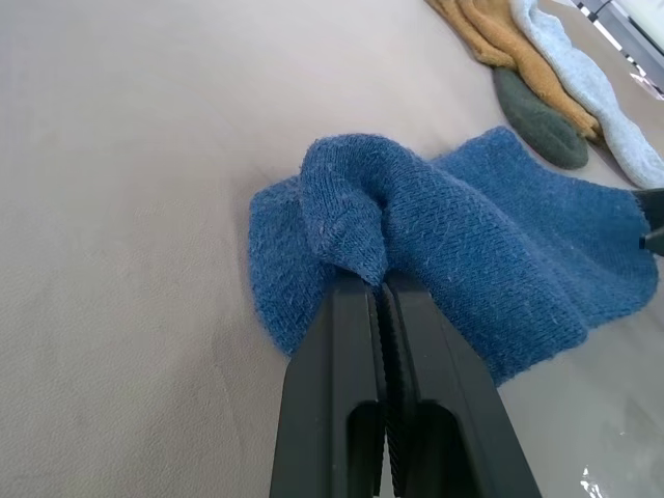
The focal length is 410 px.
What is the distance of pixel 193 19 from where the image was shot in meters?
0.171

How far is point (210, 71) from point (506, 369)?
0.482 ft

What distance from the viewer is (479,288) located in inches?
3.92

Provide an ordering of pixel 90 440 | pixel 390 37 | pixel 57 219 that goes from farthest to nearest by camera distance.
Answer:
pixel 390 37, pixel 57 219, pixel 90 440

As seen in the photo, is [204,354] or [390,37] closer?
[204,354]

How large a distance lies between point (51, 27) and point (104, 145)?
0.055 meters

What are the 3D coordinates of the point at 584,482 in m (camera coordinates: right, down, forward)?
(0.083, 0.079, 0.133)

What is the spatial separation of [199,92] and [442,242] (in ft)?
0.345

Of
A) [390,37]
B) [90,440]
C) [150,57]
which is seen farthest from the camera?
[390,37]

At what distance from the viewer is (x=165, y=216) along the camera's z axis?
0.114m

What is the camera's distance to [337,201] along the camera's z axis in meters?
0.095

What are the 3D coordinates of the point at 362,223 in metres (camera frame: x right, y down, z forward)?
(0.006, -0.006, 0.094)

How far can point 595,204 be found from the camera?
0.188m

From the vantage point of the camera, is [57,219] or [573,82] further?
[573,82]

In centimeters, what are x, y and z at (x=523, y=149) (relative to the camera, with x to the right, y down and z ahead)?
(8.4, -4.4, 18.1)

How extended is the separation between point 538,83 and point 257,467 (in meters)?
0.290

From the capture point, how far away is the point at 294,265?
103 millimetres

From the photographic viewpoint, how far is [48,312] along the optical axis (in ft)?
0.290

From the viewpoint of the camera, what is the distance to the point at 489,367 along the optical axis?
0.099 meters

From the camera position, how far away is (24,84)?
117 mm

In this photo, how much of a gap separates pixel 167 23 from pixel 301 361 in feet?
0.519

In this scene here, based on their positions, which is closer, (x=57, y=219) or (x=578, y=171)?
(x=57, y=219)

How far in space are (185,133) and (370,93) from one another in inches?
4.11
